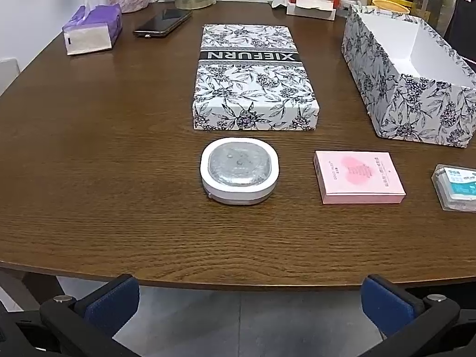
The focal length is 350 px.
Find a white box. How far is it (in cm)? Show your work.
Pixel: (253, 83)
Edges: (196, 77), (307, 77)
Apparent span = 307 - 196 = 111 px
Real span: about 15.5 cm
Distance from the camera = focal length * real span / apparent span = 350 * 15.5 / 111 = 48.9 cm
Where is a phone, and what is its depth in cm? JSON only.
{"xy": [167, 20], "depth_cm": 67.1}
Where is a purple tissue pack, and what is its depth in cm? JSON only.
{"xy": [91, 34], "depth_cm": 55.8}
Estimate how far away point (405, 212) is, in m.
0.357
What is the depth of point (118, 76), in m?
0.522
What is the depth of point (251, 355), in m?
0.913
